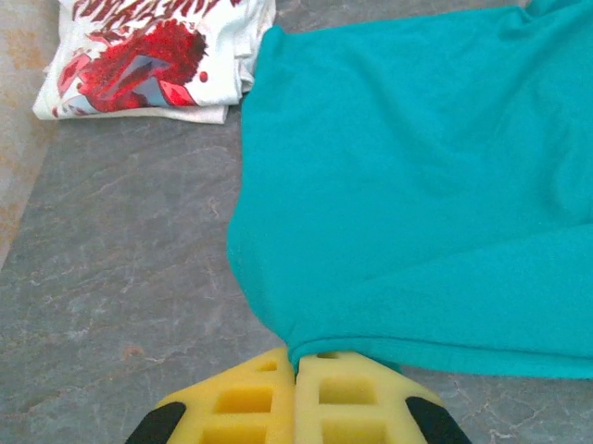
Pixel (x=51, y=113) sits 410 mm from the camera.
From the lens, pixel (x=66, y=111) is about 400 mm away.
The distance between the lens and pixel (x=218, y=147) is 361 mm.
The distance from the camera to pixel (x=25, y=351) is 325 mm.
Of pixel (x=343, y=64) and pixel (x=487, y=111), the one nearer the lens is pixel (x=487, y=111).
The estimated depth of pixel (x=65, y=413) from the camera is 295 mm.
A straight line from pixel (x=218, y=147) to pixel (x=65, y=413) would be 265 mm long.
